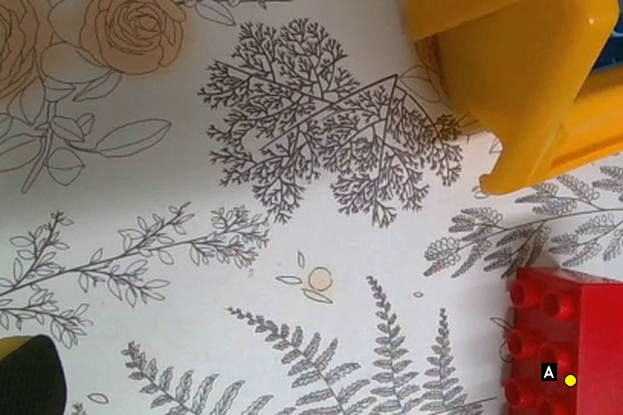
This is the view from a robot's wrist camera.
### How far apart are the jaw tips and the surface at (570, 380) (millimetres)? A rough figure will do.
110

